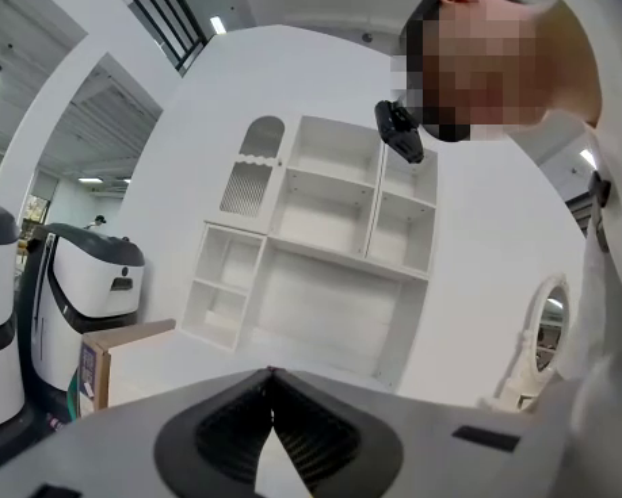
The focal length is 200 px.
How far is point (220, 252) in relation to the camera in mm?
987

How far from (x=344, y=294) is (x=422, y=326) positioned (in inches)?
17.49

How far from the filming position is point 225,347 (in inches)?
28.38

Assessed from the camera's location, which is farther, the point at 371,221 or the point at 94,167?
the point at 94,167

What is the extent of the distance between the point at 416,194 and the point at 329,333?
0.884 metres

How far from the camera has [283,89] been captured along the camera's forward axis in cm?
133.4

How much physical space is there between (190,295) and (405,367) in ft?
3.164

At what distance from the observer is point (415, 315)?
2.724 feet

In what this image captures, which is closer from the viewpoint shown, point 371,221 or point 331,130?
point 371,221

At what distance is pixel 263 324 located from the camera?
1016 millimetres

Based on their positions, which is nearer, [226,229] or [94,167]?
[226,229]

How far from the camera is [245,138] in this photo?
889 mm

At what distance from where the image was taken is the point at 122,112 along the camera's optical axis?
62.48 inches

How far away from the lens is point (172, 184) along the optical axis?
1.230m

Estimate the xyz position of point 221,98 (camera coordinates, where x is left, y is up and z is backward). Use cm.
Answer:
(65.9, 125.5, -137.3)

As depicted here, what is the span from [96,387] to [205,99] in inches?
81.23

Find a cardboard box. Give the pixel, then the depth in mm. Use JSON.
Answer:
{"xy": [102, 375], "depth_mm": 397}

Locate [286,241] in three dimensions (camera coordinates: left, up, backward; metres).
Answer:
(0.098, 0.031, -0.828)
